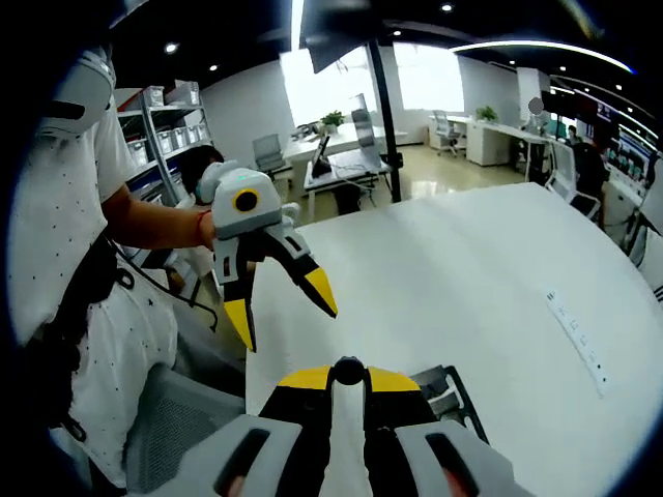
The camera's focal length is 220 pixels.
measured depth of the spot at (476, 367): 254 millimeters
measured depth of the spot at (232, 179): 189 millimeters
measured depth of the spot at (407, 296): 386 millimeters
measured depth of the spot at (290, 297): 435 millimeters
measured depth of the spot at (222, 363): 342 millimeters
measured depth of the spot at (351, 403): 257 millimeters
